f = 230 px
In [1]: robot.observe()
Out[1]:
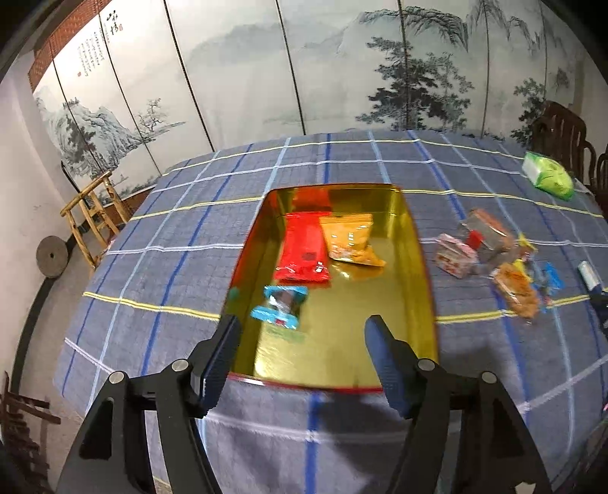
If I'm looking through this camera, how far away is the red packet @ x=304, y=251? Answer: 0.267 m
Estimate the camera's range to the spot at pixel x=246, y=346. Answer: 0.214 m
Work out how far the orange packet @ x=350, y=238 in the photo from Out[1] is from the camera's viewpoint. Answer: 0.244 m
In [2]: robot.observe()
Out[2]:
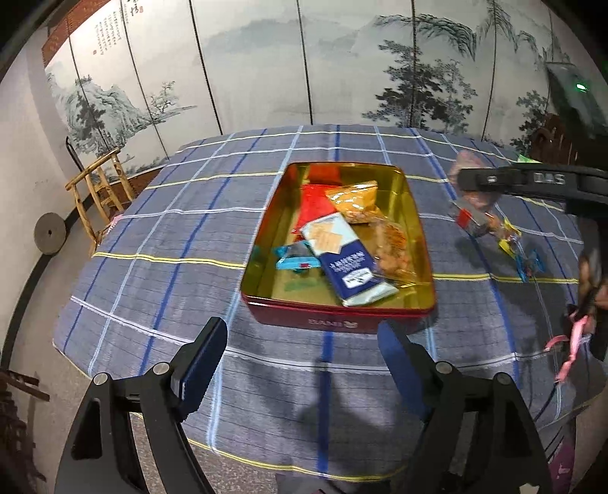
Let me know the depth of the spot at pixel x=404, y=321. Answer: 0.185 m
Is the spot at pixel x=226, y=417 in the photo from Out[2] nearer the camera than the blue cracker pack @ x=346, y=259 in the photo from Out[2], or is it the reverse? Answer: The spot at pixel x=226, y=417 in the photo from Out[2]
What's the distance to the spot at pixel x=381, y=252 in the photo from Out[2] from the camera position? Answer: 0.239 m
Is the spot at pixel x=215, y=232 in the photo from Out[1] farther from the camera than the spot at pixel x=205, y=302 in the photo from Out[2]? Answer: Yes
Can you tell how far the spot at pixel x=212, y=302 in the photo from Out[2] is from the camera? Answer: 0.251 m
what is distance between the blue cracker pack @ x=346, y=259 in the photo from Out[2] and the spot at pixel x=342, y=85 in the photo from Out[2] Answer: 1.009 m
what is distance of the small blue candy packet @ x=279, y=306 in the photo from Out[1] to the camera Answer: 0.214 m
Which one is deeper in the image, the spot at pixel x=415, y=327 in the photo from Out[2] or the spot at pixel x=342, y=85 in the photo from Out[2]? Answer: The spot at pixel x=342, y=85 in the photo from Out[2]
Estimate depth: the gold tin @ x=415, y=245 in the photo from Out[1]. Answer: 0.212 m
